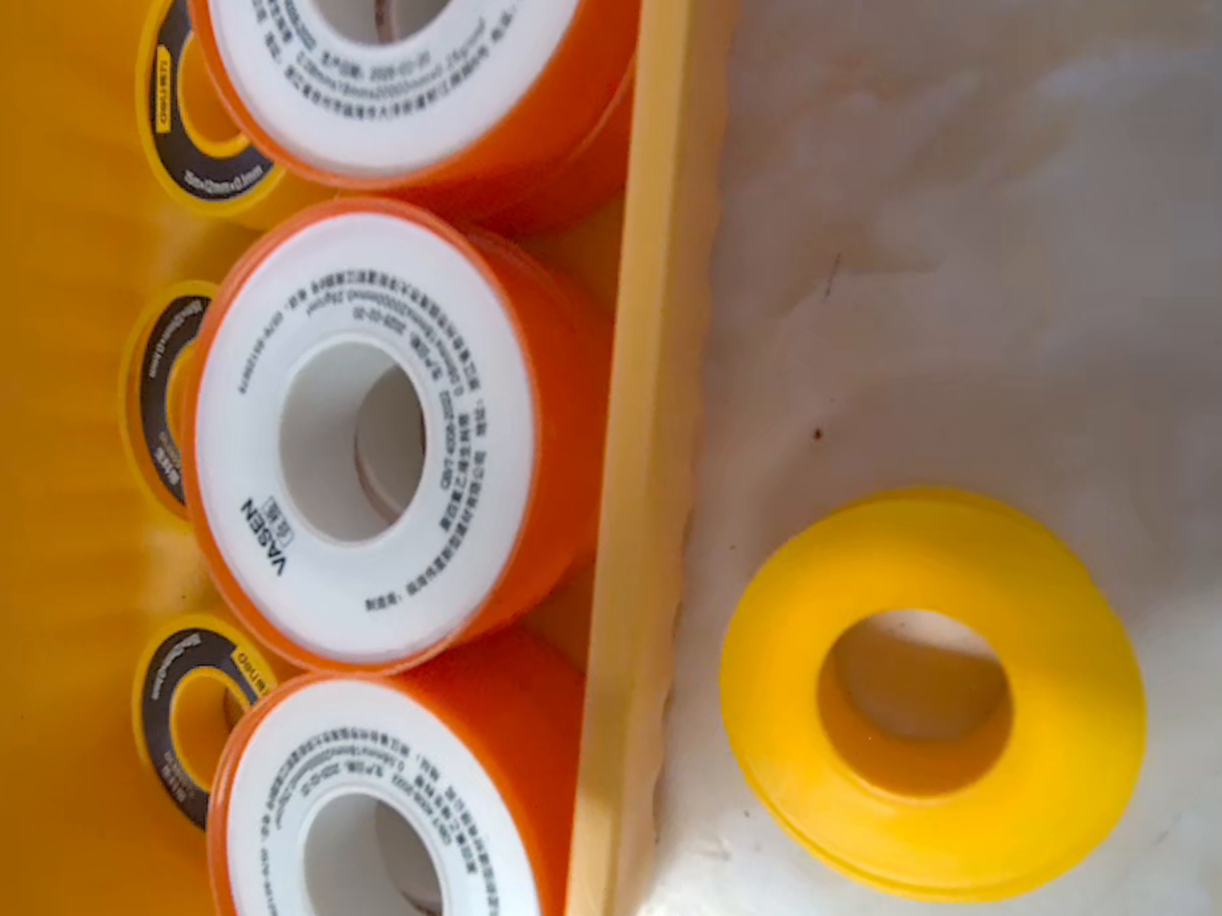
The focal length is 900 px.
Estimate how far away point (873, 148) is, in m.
0.153
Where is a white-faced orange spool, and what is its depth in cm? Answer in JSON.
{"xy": [350, 316], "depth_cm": 14.7}
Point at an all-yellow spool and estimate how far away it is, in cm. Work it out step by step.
Pixel: (945, 820)
Edges: (777, 819), (1093, 582)
Size in pixels = √((1093 − 777)² + (819 − 582)²) = 395 px
Physical size ≈ 5.7 cm
Distance = focal length × physical size ÷ size in pixels = 900 × 5.7 ÷ 395 = 13.0 cm
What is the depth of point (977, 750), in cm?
14.3
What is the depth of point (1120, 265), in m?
0.139
